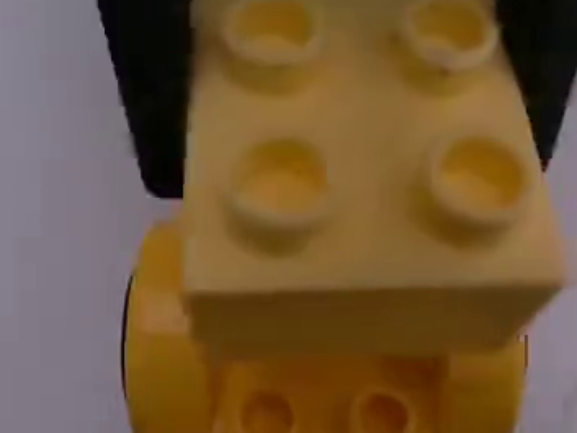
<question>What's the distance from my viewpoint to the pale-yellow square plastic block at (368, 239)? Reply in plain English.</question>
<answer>Close to 2.1 inches.</answer>
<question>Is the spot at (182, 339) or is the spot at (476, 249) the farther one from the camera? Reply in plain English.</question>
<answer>The farther one is the spot at (182, 339).</answer>
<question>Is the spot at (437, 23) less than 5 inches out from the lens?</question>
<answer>Yes</answer>
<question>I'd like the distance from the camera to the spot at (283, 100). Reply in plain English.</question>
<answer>Roughly 2.3 inches.</answer>
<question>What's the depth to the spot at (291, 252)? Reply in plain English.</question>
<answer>Depth: 2.0 inches.</answer>
